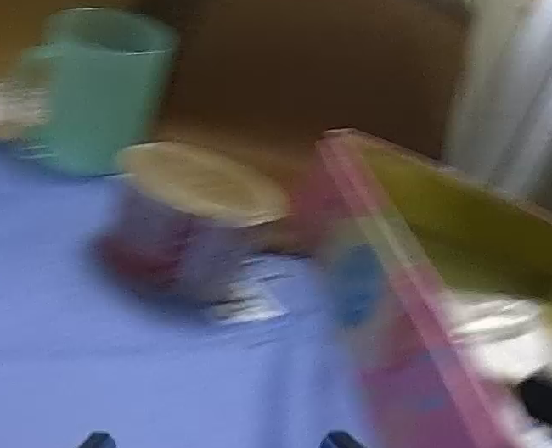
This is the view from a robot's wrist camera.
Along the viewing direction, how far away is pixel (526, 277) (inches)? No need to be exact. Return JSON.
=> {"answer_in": 22}
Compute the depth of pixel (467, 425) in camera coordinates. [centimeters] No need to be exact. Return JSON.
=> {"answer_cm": 23}
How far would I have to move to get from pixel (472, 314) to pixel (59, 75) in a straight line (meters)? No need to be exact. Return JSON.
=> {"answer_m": 0.30}
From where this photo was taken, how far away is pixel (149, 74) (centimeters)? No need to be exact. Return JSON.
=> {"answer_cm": 41}
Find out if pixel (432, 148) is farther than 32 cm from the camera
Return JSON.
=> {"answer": true}
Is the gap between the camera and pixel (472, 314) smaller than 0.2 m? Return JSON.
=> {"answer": false}
